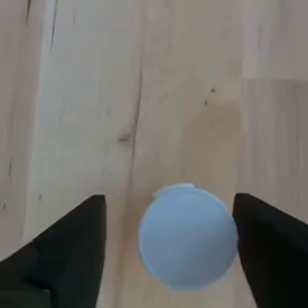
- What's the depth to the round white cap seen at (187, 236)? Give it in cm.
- ~9.2 cm
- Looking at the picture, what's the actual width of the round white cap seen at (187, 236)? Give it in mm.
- ~25 mm
